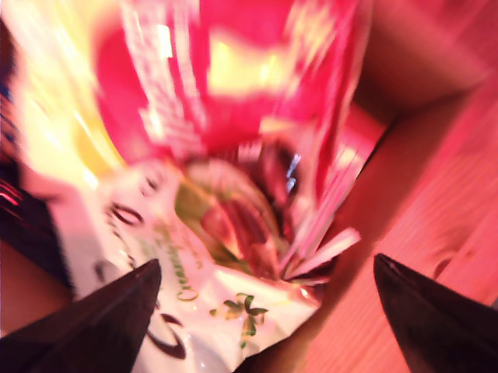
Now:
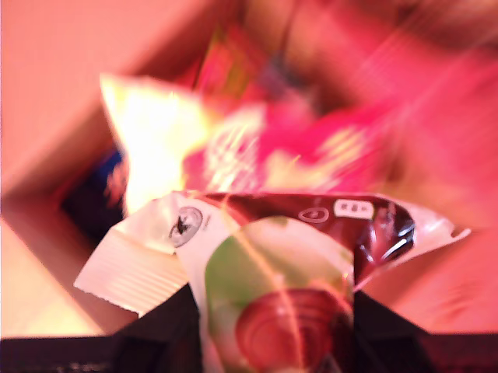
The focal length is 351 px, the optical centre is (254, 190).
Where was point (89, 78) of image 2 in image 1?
out of view
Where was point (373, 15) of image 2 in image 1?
out of view
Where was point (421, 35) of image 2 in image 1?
out of view
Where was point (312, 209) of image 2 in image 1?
moved
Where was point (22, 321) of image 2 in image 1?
out of view
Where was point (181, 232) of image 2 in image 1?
moved
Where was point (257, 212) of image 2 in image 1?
moved
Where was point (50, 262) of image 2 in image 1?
out of view
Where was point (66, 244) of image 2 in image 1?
out of view
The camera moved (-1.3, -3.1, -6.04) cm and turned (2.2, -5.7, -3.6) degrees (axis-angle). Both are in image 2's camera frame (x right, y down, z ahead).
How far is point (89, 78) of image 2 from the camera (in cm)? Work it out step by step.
Same point in image 1: out of view, so can't triangulate
Depth ≈ 19.6 cm
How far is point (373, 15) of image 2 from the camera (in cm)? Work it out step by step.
Same point in image 1: out of view, so can't triangulate
Depth ≈ 25.8 cm
